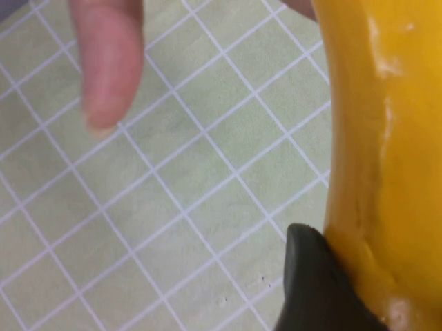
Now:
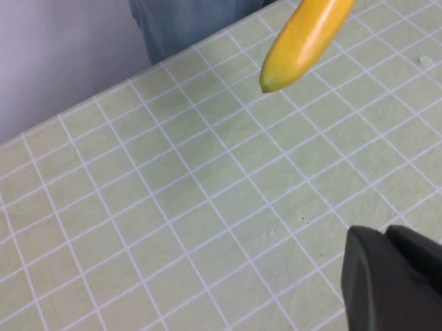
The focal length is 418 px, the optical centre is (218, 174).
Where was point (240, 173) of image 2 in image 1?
[173, 208]
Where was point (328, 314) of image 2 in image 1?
out of view
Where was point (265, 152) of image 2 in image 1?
[207, 172]
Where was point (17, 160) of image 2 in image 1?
out of view
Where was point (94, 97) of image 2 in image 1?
out of view
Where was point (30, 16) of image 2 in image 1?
out of view
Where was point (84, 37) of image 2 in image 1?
out of view
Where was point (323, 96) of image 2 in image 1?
[291, 66]
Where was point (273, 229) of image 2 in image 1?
[224, 297]
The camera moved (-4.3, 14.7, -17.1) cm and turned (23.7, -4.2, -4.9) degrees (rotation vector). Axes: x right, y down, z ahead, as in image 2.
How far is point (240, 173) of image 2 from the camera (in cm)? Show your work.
In image 1: (173, 208)
Lens distortion: small
Corrected for the turn = (173, 208) rotated by (-23.7, 4.2, 4.9) degrees = (189, 395)
Parallax in y = 395 - 173 = 222 px
Pixels from centre = 395 - 174 = 221 px
Depth = (focal length · move down - pixels from centre · move ahead) / parallax = (418 · 14.7 - 221 · (-17.1)) / 222 = (6144.6 - (-3779.1)) / 222 = 9923.7 / 222 = 44.7 cm
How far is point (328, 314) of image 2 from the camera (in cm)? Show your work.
In image 1: out of view, so can't triangulate
Depth by eye ≈ 36.4 cm
